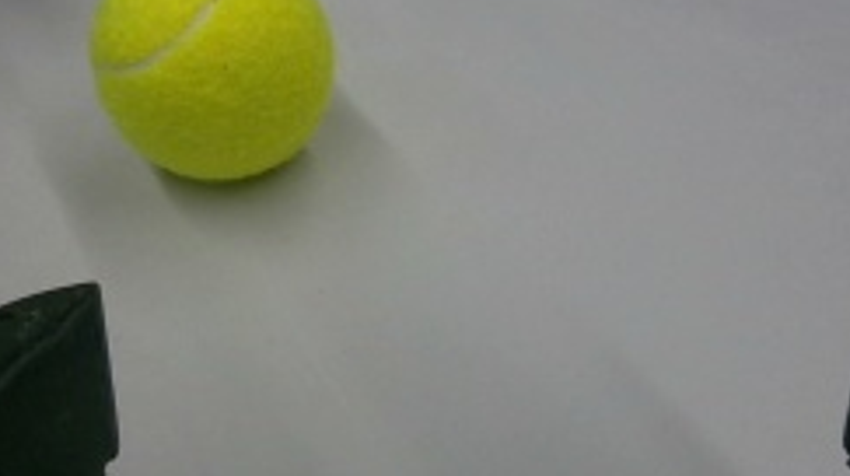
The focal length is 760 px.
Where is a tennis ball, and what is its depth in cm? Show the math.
Pixel: (211, 43)
Edge pixels: (92, 59), (334, 59)
Size in the image = 334 - 92 = 242 px
Real size ≈ 6.2 cm
Distance from the camera = focal length × real size / size in the image = 760 × 6.2 / 242 = 19.5 cm
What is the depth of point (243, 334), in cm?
19.9
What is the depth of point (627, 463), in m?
0.185
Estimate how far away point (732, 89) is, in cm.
28.8
